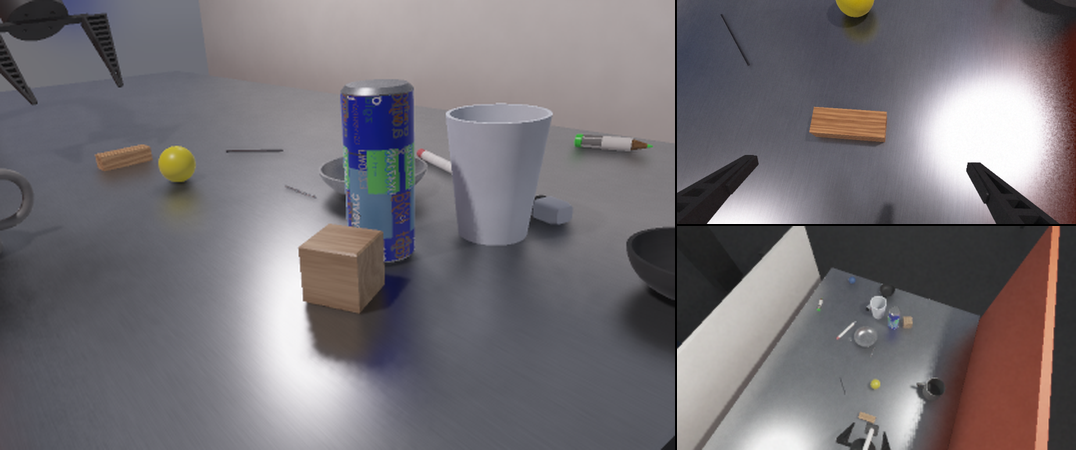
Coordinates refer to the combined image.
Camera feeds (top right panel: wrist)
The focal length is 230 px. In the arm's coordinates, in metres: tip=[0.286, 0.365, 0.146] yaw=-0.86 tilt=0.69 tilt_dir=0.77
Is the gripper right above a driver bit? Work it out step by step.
Driver bit: pixel (735, 39)
Where the gripper would land if it went straight down: (874, 174)
Error right in the image ≈ -0.164 m
Error up in the image ≈ 0.144 m
Image right, in the arm's axes = (cos(yaw), sin(yaw)) = (cos(-0.86), sin(-0.86)) = (0.652, -0.758)
Image up, in the arm's axes = (-sin(yaw), cos(yaw)) = (0.758, 0.652)
Move = error right × image right + error up × image up = -0.164 × (0.652, -0.758) + 0.144 × (0.758, 0.652) = (0.002, 0.218) m
Target = tip + move = (0.286, 0.365) + (0.002, 0.218) = (0.288, 0.583) m
Length of the move = √(0.002² + 0.218²) = 0.218 m
Lined up (within 0.02 m)? 0.218 ≥ 0.02, so no
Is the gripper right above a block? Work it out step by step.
Block: pixel (849, 123)
Where the gripper would land if it went straight down: (874, 174)
Error right in the image ≈ -0.022 m
Error up in the image ≈ 0.042 m
Image right, in the arm's axes = (cos(yaw), sin(yaw)) = (cos(-0.86), sin(-0.86)) = (0.652, -0.758)
Image up, in the arm's axes = (-sin(yaw), cos(yaw)) = (0.758, 0.652)
Move = error right × image right + error up × image up = -0.022 × (0.652, -0.758) + 0.042 × (0.758, 0.652) = (0.017, 0.044) m
Target = tip + move = (0.286, 0.365) + (0.017, 0.044) = (0.303, 0.409) m
Length of the move = √(0.017² + 0.044²) = 0.047 m
Lined up (within 0.02 m)? 0.047 ≥ 0.02, so no
